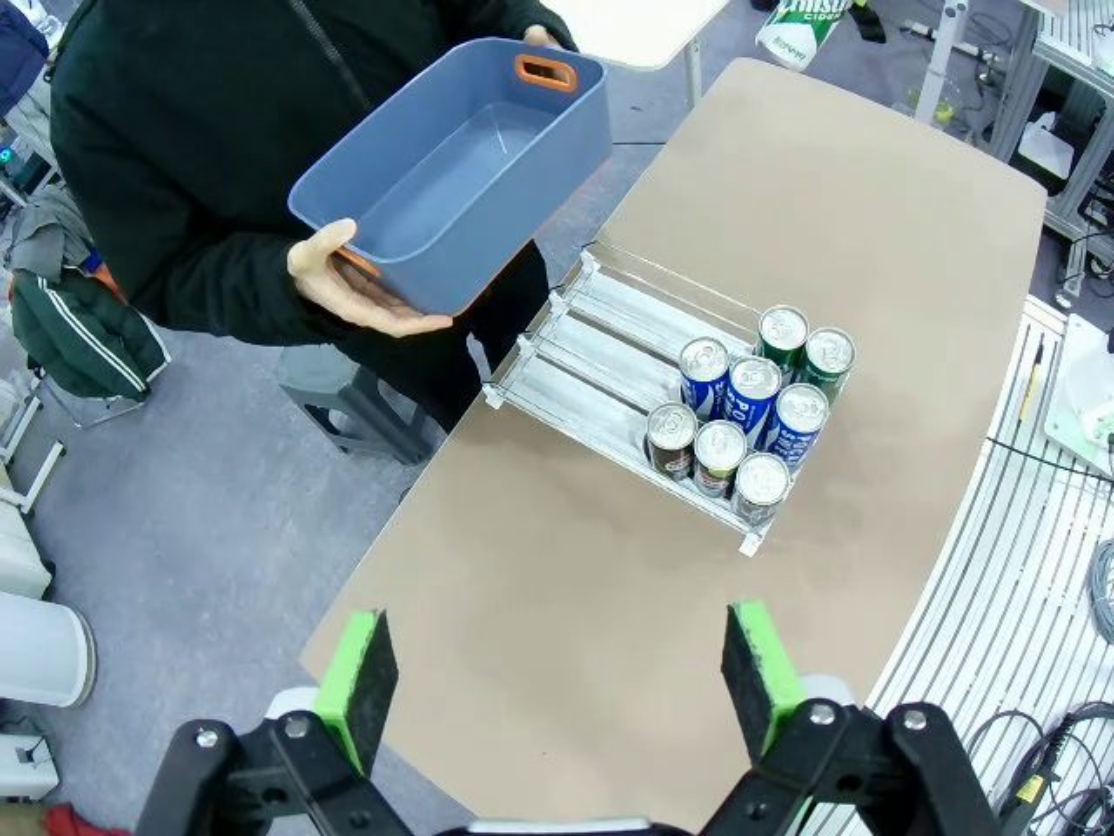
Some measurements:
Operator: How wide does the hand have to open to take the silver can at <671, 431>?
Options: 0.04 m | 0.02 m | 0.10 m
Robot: 0.04 m
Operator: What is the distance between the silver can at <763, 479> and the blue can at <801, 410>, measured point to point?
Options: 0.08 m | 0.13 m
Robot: 0.08 m
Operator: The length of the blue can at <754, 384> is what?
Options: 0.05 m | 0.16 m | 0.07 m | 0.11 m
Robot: 0.07 m
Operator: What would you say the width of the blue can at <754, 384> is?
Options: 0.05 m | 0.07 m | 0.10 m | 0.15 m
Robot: 0.05 m
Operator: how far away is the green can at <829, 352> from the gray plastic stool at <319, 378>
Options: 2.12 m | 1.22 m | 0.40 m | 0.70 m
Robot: 1.22 m
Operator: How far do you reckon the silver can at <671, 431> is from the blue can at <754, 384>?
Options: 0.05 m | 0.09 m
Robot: 0.09 m
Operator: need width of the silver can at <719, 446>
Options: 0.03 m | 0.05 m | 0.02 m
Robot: 0.05 m
